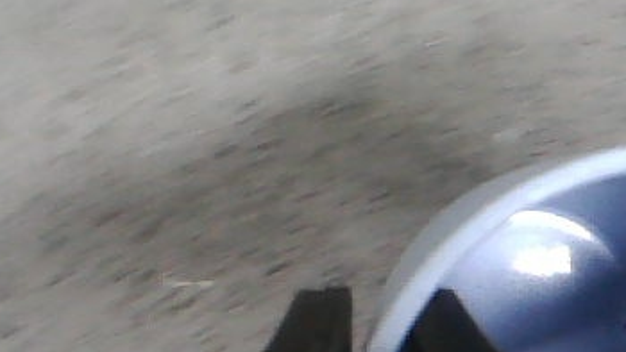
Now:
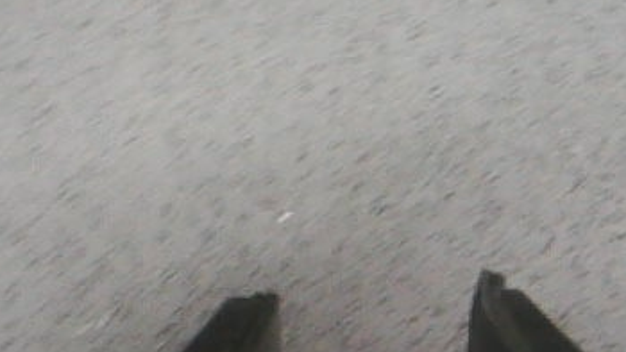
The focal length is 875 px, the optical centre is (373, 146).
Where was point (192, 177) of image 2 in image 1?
out of view
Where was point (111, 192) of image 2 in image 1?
out of view
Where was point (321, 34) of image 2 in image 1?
[58, 44]
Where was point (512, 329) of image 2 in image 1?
on the gripper
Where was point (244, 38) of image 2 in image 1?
out of view
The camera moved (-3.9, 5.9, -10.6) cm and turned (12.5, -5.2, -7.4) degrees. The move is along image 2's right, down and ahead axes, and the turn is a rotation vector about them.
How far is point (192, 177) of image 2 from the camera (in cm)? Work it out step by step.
Same point in image 1: out of view, so can't triangulate
Depth: about 31.9 cm
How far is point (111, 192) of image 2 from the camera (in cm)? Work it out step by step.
Same point in image 1: out of view, so can't triangulate
Depth: about 31.5 cm
